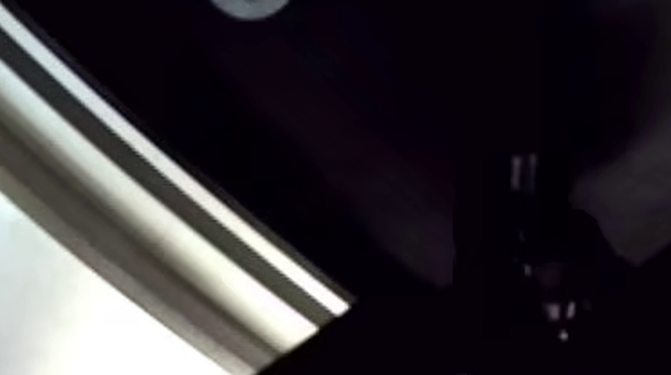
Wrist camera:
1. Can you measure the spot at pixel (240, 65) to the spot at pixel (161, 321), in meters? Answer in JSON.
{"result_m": 0.09}
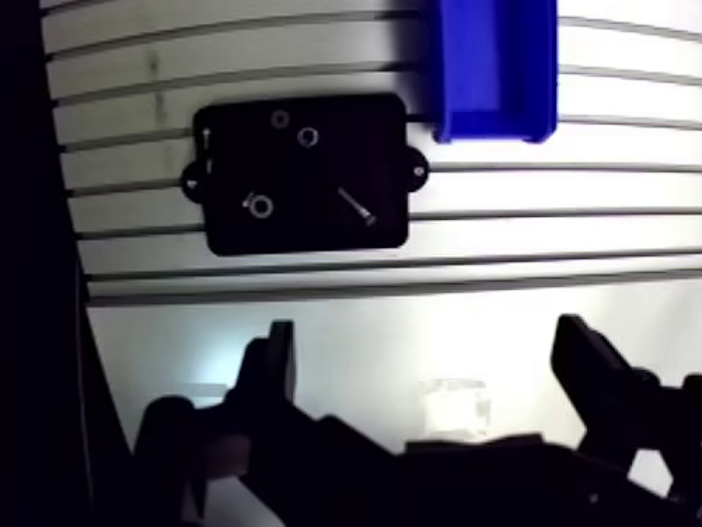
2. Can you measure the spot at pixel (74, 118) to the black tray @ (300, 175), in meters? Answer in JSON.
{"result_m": 0.25}
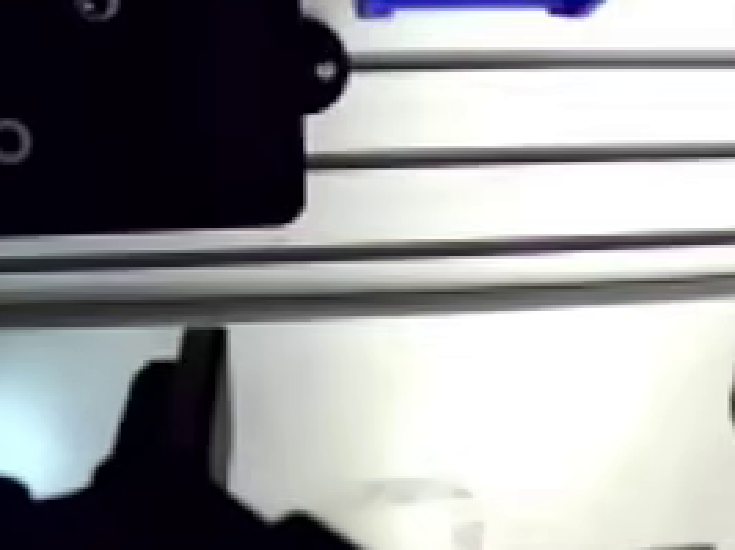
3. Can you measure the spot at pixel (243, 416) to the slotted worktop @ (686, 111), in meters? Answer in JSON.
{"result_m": 0.28}
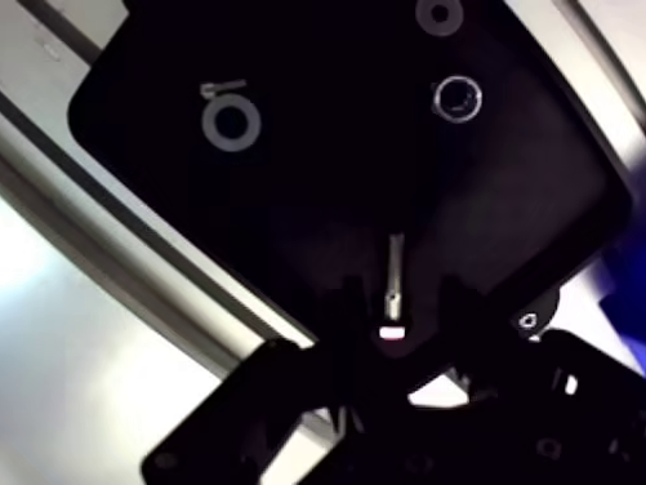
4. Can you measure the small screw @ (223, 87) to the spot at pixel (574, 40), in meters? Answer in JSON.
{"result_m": 0.14}
